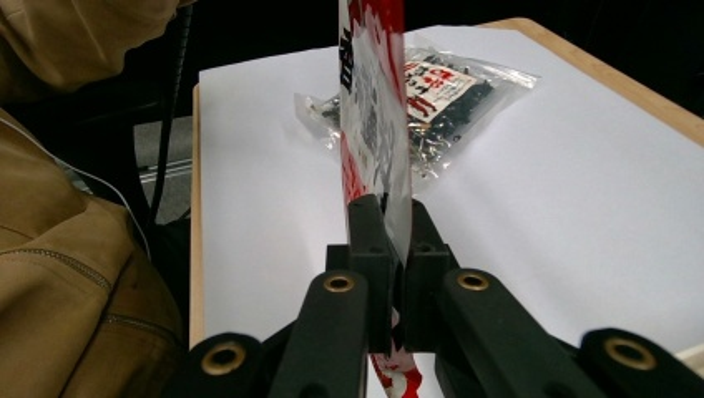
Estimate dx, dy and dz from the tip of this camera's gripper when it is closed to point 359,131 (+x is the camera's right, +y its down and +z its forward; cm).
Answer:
(-0.6, -2.9, 0.8)

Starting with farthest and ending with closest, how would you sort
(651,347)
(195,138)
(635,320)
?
(195,138), (635,320), (651,347)

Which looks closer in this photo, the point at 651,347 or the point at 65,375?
the point at 651,347

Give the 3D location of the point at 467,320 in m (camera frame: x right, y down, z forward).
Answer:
(0.020, 0.021, 0.061)

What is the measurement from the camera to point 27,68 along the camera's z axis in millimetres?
353

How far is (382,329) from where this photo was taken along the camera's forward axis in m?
0.081

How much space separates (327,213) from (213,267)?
11.1 centimetres

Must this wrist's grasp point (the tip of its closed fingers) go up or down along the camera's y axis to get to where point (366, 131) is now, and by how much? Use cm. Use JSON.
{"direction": "up", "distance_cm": 2.6}

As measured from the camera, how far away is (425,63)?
0.481m

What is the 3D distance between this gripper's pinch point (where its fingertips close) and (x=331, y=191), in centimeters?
24.9

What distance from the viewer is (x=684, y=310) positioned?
0.257 meters

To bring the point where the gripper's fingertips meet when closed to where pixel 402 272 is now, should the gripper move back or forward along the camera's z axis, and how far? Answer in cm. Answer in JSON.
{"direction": "back", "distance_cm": 3.2}

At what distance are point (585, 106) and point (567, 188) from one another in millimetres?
150

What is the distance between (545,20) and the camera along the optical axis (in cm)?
136.2

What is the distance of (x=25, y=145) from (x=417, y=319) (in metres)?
0.390

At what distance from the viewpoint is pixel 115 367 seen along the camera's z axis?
25.8cm

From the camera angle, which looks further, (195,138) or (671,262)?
(195,138)

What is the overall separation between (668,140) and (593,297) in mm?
235

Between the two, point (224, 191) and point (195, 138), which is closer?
point (224, 191)

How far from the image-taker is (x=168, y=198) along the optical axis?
4.361ft

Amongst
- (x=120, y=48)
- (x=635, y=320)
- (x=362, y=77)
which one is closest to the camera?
(x=362, y=77)

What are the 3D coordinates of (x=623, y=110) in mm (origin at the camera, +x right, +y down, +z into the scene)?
(317, -104, 418)

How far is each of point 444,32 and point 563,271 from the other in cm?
44.7

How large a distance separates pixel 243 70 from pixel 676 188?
539mm

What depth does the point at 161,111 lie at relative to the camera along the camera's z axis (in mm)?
468

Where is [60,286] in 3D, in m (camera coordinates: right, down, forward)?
(-0.193, 0.058, 0.238)

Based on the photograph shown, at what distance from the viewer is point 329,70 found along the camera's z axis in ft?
1.714
